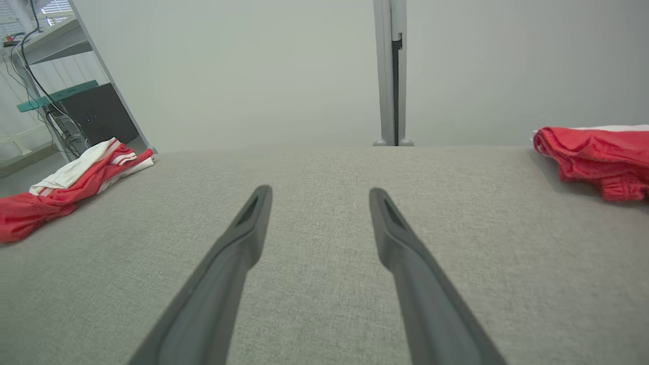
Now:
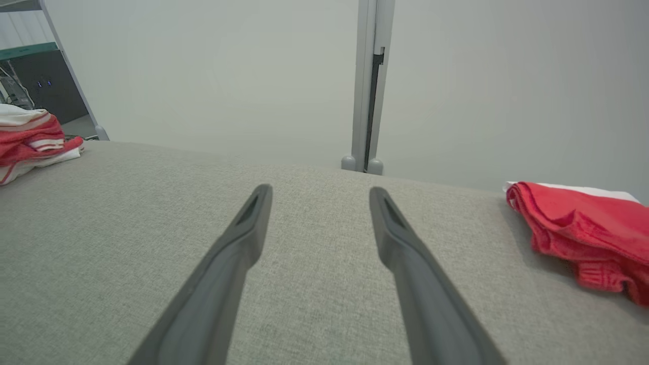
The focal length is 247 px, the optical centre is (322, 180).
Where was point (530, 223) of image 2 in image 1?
[555, 157]
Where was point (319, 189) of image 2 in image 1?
[364, 160]
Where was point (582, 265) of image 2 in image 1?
[604, 182]
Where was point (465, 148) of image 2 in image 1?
[492, 116]
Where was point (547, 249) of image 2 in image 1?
[571, 172]
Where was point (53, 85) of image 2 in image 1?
[100, 118]
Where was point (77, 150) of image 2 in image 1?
[150, 159]
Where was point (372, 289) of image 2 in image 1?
[425, 220]
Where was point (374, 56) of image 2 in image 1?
[393, 42]
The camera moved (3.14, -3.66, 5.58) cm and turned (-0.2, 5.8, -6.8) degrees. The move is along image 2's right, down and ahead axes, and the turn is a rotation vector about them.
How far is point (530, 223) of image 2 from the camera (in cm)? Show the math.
In image 1: (555, 157)
Lens distortion: too large to triangulate
Depth ~ 21.8 cm
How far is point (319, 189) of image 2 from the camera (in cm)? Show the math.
In image 1: (364, 160)
Lens distortion: small
Without the rotation = (364, 160) rotated by (0.2, -5.8, 6.8) degrees = (341, 163)
Shift in y = 163 - 189 = -26 px
Pixels from centre = 163 - 180 = -17 px
Depth = (focal length * move down - pixels from centre * move ahead) / shift = (247 * (-3.66) - (-17) * 5.58) / (-26) = (-904.02 - (-94.86)) / (-26) = -809.16 / (-26) = 31.1 cm
